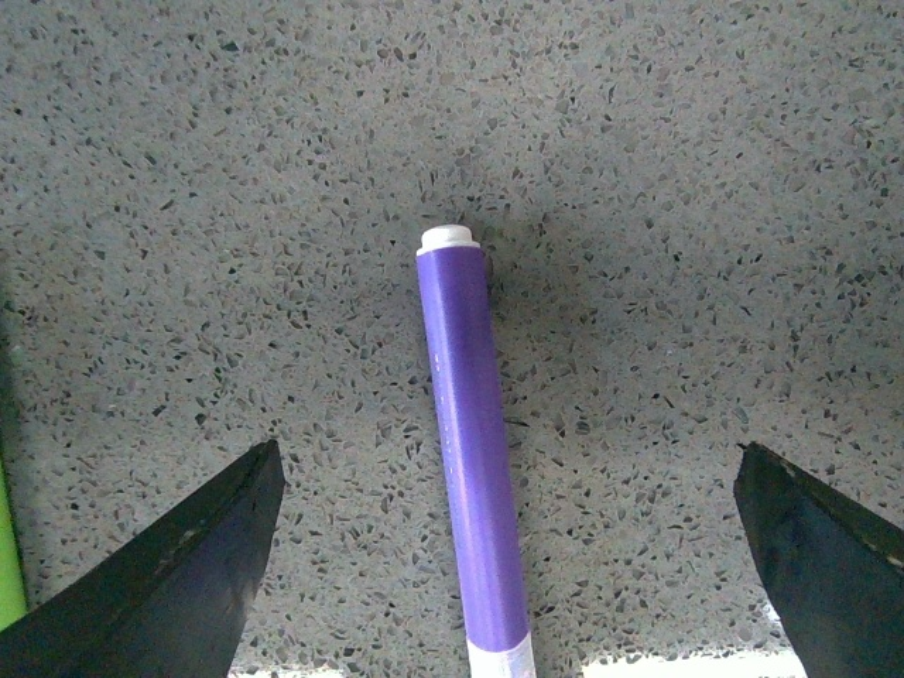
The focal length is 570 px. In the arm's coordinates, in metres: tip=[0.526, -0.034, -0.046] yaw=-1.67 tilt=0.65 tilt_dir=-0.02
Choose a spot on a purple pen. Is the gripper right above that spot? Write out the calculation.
Purple pen: pixel (449, 257)
Where the gripper would land: (495, 455)
Offset right in the picture ~ -0.011 m
Offset up in the picture ~ 0.044 m
Picture right, in the arm's axes = (cos(yaw), sin(yaw)) = (cos(-1.67), sin(-1.67)) = (-0.099, -0.995)
Picture up, in the arm's axes = (-sin(yaw), cos(yaw)) = (0.995, -0.099)
Move = offset right * picture right + offset up * picture up = -0.011 * (-0.099, -0.995) + 0.044 * (0.995, -0.099) = (0.045, 0.007) m
New position = tip + move = (0.526, -0.034) + (0.045, 0.007) = (0.571, -0.027) m
Distance to move = sqrt(0.045**2 + 0.007**2) = 0.046 m
Lined up (within 0.02 m)? 0.046 >= 0.02, so no
